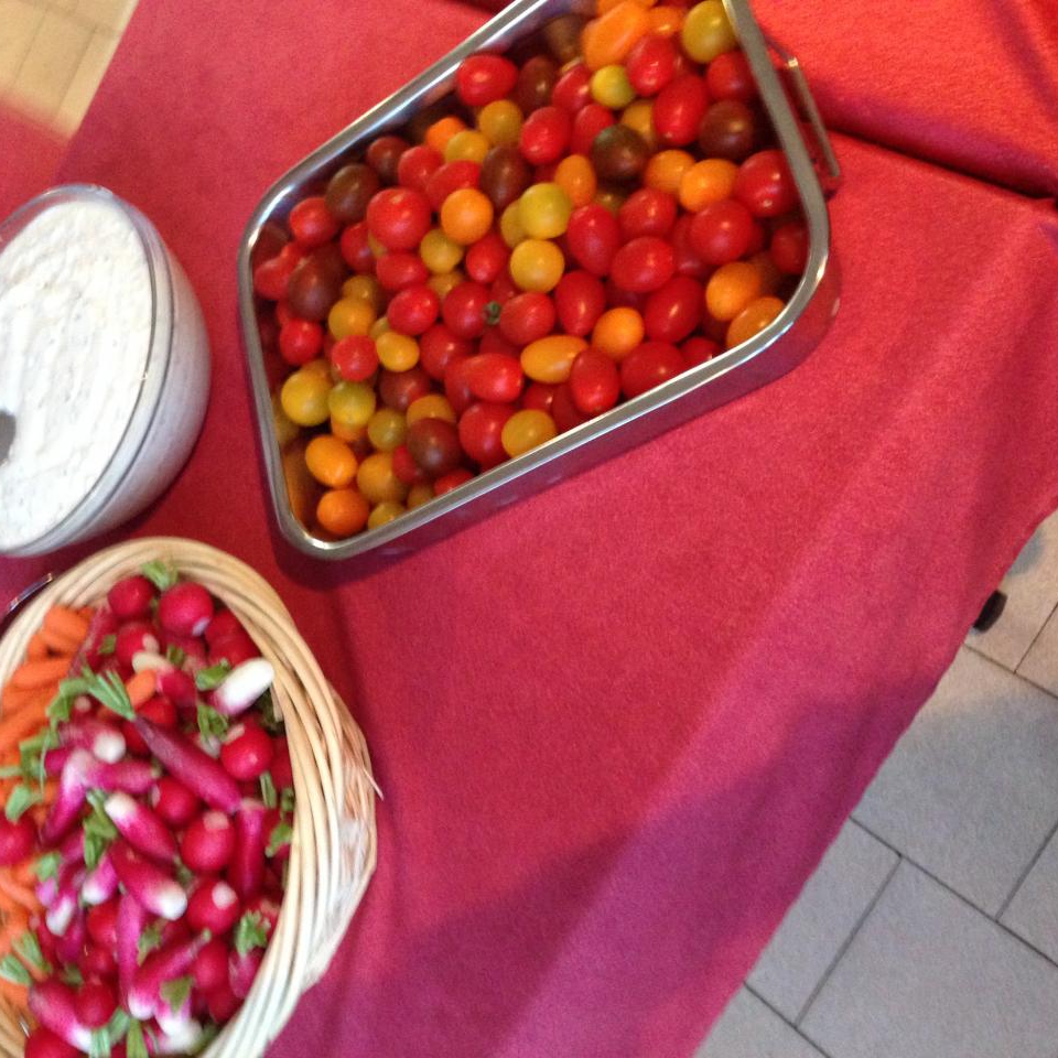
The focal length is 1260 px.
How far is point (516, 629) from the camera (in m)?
0.75
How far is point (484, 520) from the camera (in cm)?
76.5
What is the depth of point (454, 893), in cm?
73.6
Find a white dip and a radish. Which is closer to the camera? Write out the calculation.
White dip: pixel (47, 368), depth ~ 83.8 cm
Radish: pixel (191, 766), depth ~ 71.4 cm
Comparison: 71.4 < 83.8
Closer: radish
